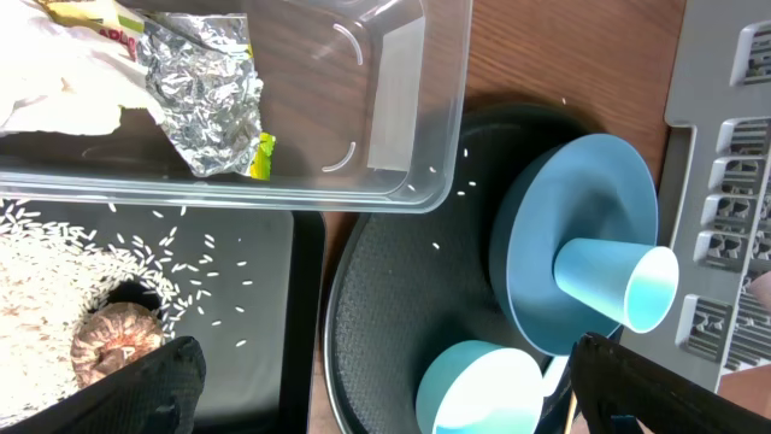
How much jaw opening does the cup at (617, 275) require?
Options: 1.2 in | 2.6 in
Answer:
2.6 in
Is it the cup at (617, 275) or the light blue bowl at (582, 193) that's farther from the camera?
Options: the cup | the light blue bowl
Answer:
the light blue bowl
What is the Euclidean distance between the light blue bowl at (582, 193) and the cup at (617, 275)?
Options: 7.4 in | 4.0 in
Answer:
4.0 in
